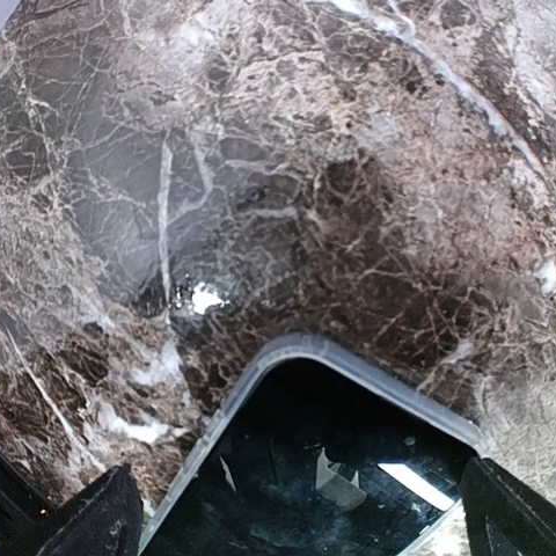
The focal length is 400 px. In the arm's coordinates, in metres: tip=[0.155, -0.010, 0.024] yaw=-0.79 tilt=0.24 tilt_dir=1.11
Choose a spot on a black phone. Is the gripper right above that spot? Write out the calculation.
Black phone: pixel (292, 463)
Going straight down, the gripper lands at: (305, 474)
Gap right in the picture ≈ -0.004 m
Gap up in the picture ≈ 0.004 m
Picture right, in the arm's axes = (cos(yaw), sin(yaw)) = (cos(-0.79), sin(-0.79)) = (0.704, -0.710)
Picture up, in the arm's axes = (-sin(yaw), cos(yaw)) = (0.710, 0.704)
Move = gap right × picture right + gap up × picture up = -0.004 × (0.704, -0.710) + 0.004 × (0.710, 0.704) = (0.000, 0.006) m
Goal = tip + move = (0.155, -0.010) + (0.000, 0.006) = (0.155, -0.004) m
Distance to move = √(0.000² + 0.006²) = 0.006 m
Lined up (within 0.02 m)? 0.006 < 0.02, so yes
